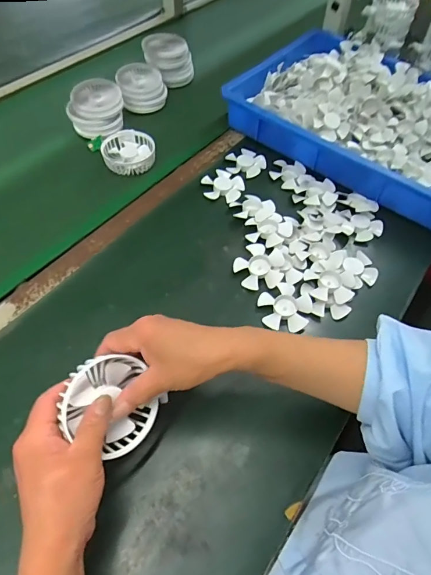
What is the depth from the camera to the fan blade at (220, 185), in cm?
63.8
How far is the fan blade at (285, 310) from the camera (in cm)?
50.6
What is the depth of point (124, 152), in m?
0.649
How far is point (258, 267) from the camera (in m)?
0.529
